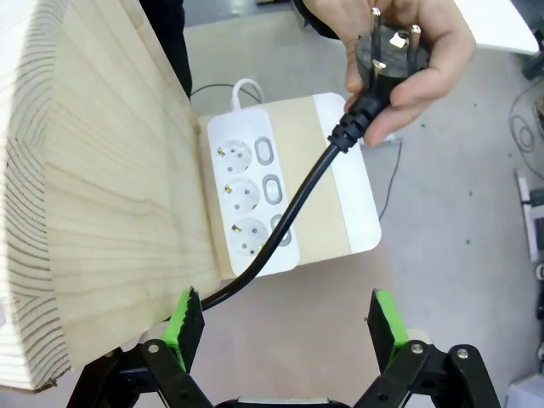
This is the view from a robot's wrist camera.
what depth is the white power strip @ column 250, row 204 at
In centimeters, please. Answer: about 30.3 centimeters
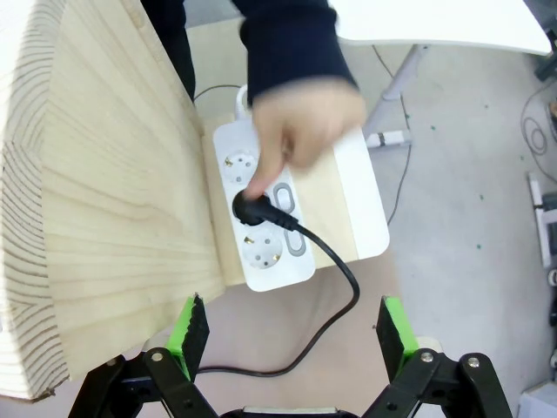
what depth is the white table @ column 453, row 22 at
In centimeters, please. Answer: about 46.5 centimeters
